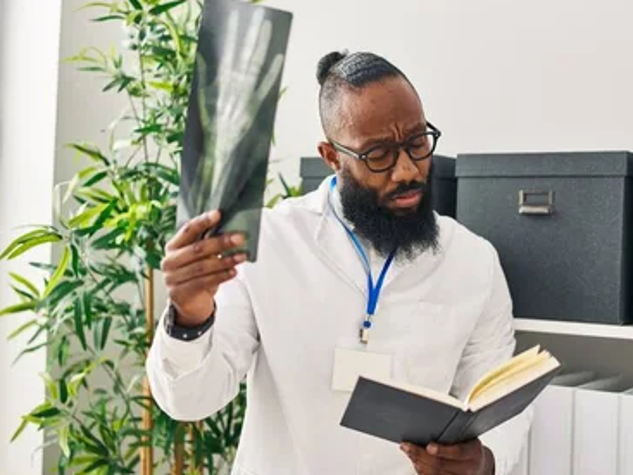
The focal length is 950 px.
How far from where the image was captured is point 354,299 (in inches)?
63.2

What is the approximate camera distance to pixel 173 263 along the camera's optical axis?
3.67 ft

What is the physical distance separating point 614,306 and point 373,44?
1.06 m

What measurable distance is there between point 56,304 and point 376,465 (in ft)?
3.21

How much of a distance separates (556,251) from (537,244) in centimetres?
4

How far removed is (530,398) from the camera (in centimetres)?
133

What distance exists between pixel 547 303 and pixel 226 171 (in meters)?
1.03

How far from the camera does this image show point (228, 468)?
272 cm

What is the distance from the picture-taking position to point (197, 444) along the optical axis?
88.3 inches

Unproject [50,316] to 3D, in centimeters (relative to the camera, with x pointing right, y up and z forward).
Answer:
(-61, -18, 222)

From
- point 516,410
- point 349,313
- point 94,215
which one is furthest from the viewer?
point 94,215

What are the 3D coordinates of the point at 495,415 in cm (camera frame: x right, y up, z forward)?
(24, -24, 128)

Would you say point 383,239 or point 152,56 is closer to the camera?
point 383,239

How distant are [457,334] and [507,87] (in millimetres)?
898

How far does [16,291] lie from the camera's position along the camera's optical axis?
2244 millimetres

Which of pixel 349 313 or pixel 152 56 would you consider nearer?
pixel 349 313

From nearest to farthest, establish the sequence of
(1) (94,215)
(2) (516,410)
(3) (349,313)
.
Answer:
(2) (516,410) < (3) (349,313) < (1) (94,215)

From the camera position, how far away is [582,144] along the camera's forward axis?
87.1 inches

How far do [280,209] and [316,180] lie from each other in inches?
21.6

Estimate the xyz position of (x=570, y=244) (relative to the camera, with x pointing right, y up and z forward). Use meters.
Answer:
(0.51, -0.01, 1.89)

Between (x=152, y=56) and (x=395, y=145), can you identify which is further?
(x=152, y=56)

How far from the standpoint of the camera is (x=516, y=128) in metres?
2.32

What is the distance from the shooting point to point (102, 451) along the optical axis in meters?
2.20
